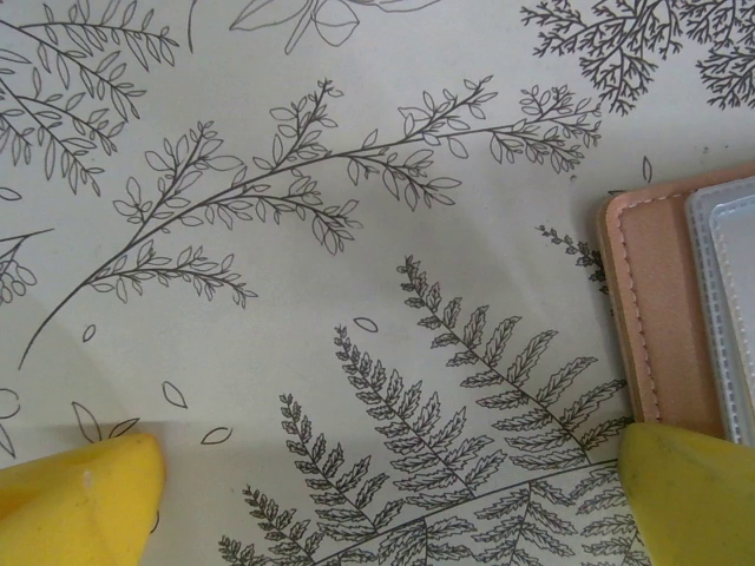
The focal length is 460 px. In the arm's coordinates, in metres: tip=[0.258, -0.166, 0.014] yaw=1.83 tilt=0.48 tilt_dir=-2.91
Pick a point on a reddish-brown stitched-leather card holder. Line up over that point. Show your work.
Reddish-brown stitched-leather card holder: pixel (643, 230)
Where the gripper would land: (390, 449)
Offset right in the image ≈ 0.051 m
Offset up in the image ≈ 0.043 m
Image right, in the arm's axes = (cos(yaw), sin(yaw)) = (cos(1.83), sin(1.83)) = (-0.256, 0.967)
Image up, in the arm's axes = (-sin(yaw), cos(yaw)) = (-0.967, -0.256)
Move = offset right × image right + offset up × image up = 0.051 × (-0.256, 0.967) + 0.043 × (-0.967, -0.256) = (-0.055, 0.038) m
Goal = tip + move = (0.258, -0.166) + (-0.055, 0.038) = (0.203, -0.128) m
Length of the move = √((-0.055)² + 0.038²) = 0.067 m
Lined up before the move (within 0.02 m)? 0.067 ≥ 0.02, so no
